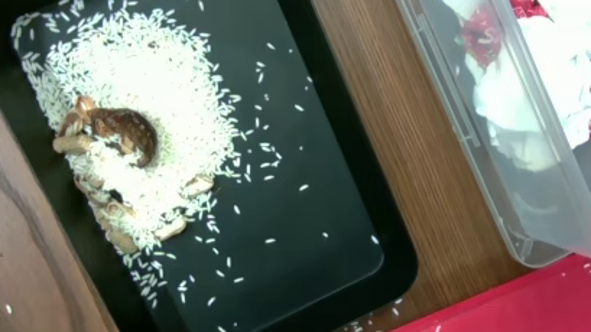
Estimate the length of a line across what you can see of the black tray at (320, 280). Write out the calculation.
Real size ~ 19.3 cm
Edges: (52, 203), (334, 62)
Size in pixels = sqrt((334 - 52)**2 + (203 - 62)**2) = 315 px
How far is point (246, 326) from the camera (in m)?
0.33
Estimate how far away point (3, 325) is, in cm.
30.3
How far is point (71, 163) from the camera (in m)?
0.30
